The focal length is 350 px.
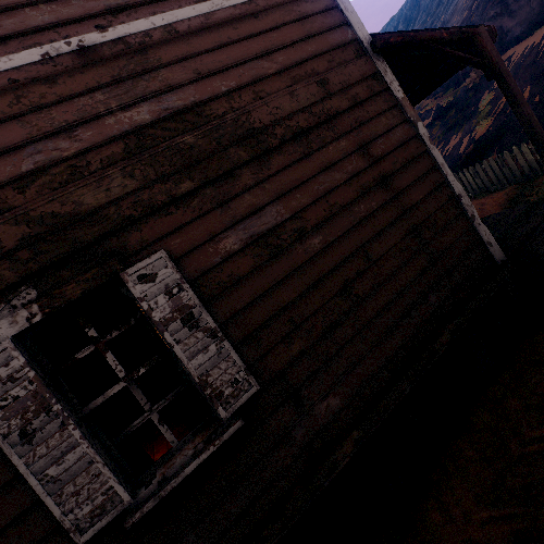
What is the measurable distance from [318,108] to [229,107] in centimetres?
96

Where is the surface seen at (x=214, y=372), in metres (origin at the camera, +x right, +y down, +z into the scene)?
(-0.43, 0.78, 2.83)

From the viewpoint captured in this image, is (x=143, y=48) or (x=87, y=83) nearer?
(x=87, y=83)

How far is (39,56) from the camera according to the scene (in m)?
2.75

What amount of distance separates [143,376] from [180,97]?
818 cm

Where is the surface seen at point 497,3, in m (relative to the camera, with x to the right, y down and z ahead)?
(12.09, -14.32, 16.99)

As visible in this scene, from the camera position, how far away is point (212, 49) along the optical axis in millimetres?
3233

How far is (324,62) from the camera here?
3649mm

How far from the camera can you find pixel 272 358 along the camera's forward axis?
3.05 meters

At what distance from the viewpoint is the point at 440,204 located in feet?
12.8

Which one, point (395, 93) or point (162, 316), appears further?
point (395, 93)

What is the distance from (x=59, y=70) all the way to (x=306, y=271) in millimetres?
2577

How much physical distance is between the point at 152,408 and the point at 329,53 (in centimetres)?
388

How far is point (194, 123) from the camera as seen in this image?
3.10 metres

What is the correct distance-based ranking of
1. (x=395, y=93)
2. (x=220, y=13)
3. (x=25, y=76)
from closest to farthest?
(x=25, y=76)
(x=220, y=13)
(x=395, y=93)

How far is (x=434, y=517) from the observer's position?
300 cm

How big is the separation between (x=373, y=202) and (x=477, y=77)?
18.4 meters

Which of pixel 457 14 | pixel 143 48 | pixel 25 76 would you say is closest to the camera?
pixel 25 76

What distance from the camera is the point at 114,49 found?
2942 millimetres

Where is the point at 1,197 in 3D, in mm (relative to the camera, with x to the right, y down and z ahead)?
(-1889, -533, 2587)

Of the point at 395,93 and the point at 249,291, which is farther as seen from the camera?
the point at 395,93

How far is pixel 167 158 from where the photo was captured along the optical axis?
2.96 m

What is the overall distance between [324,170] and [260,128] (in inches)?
29.5
